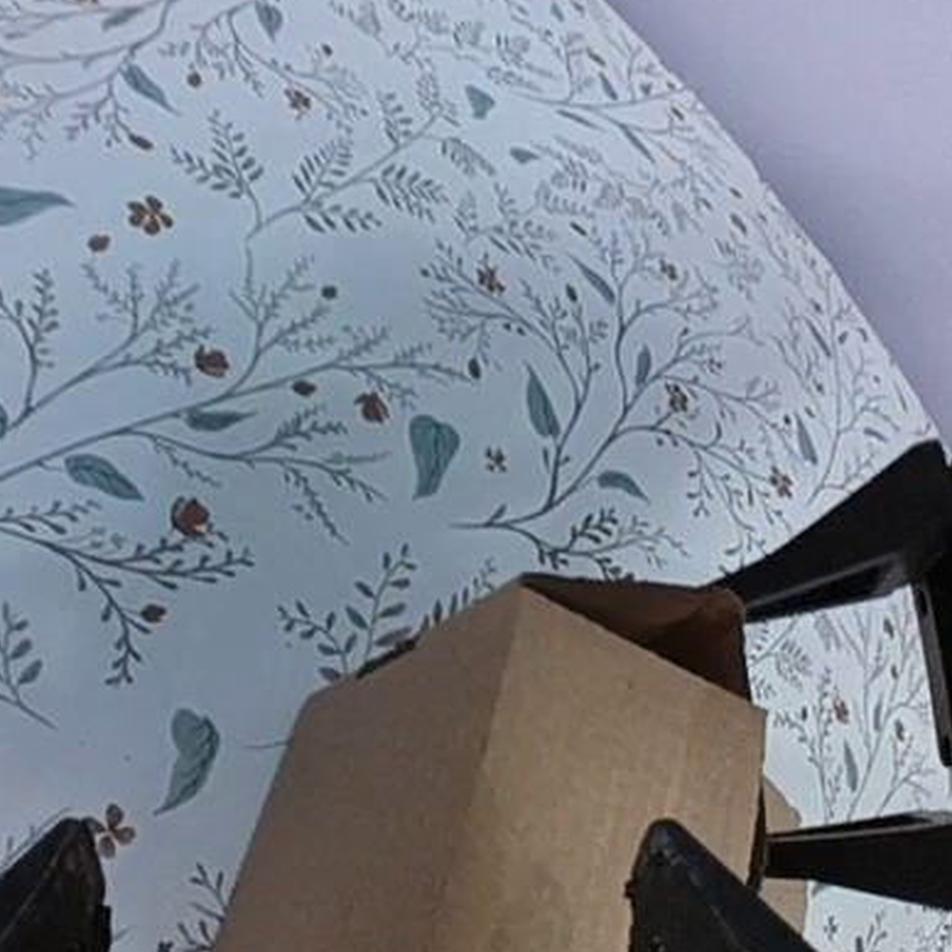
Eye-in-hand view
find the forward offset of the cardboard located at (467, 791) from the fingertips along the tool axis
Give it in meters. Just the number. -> 0.022
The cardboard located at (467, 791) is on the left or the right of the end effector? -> right
